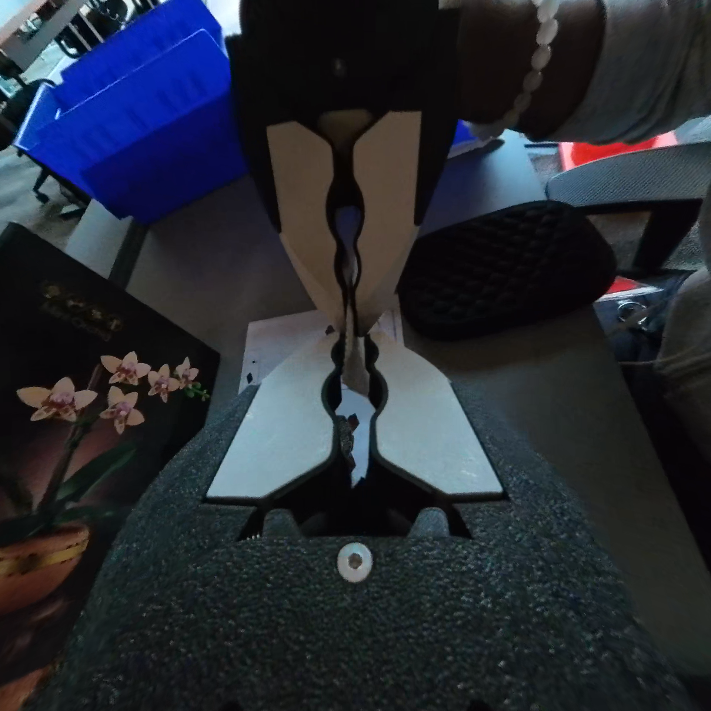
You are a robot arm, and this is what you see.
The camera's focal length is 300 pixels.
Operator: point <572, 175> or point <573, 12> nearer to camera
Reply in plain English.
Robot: Between point <572, 175> and point <573, 12>, the one closer to the camera is point <573, 12>.
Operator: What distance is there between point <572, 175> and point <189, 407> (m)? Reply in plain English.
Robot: In the real scene, point <572, 175> and point <189, 407> are separated by 0.537 meters, point to point.
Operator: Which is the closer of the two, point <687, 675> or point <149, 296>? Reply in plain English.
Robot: Of point <687, 675> and point <149, 296>, the shallower in depth is point <687, 675>.
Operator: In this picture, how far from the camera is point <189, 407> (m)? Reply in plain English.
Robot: Along the camera's viewing axis, point <189, 407> is 0.285 meters out.
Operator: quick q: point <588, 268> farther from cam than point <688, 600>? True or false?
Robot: True
